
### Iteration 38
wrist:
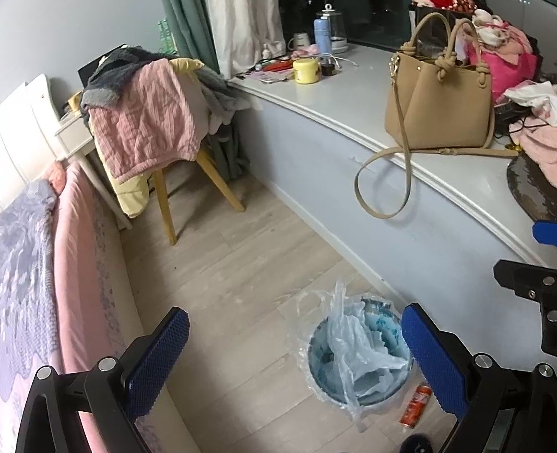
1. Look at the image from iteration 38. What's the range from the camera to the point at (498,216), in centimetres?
Its depth is about 33.2 centimetres.
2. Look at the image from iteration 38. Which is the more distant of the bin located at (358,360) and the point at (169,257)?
Probably the point at (169,257).

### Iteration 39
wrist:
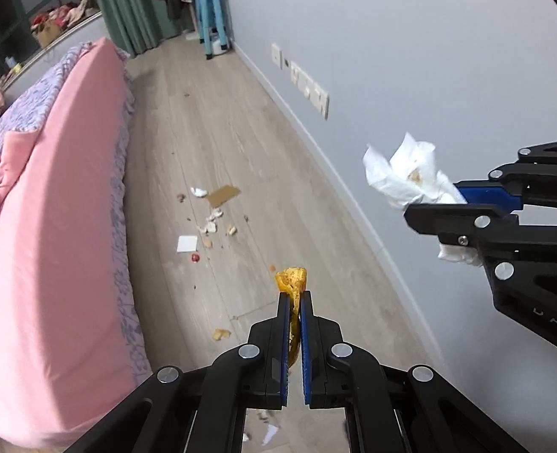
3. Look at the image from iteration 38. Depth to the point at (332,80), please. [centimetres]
Approximately 77.6 centimetres.
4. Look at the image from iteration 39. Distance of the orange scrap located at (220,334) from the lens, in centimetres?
That's 71.6 centimetres.
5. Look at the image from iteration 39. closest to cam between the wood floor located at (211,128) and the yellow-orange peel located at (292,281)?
I'd say the yellow-orange peel.
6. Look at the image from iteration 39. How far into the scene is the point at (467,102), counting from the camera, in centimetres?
About 23.4 centimetres from the camera.
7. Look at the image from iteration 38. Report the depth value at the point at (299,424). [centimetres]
That's 65.5 centimetres.
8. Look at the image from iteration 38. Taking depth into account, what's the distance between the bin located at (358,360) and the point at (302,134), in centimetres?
About 67.0 centimetres, straight-line.
